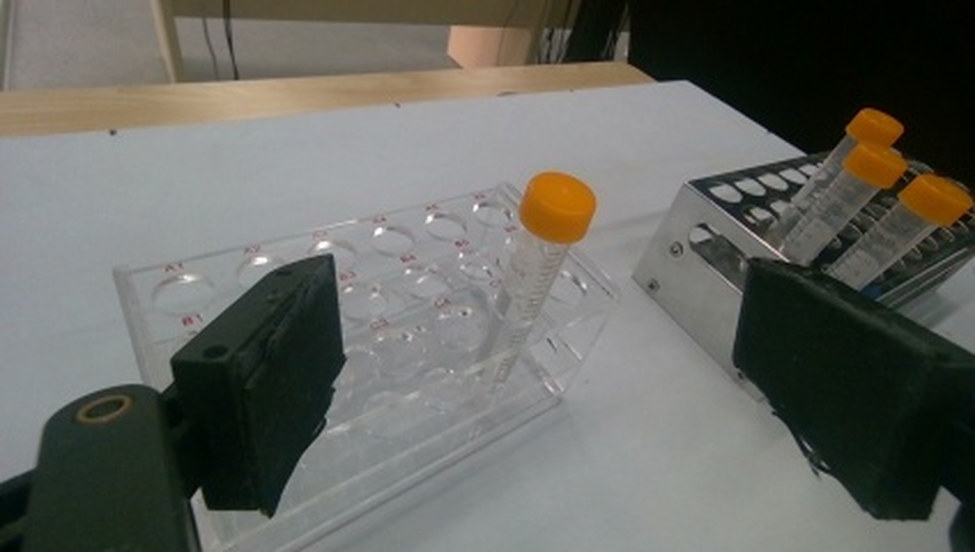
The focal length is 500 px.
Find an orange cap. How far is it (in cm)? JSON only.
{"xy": [557, 210], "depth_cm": 13.9}
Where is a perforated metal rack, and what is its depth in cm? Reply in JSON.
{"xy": [718, 226], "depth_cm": 25.9}
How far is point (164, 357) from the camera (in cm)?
13.6
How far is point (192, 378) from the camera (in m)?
0.063
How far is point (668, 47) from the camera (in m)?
1.344
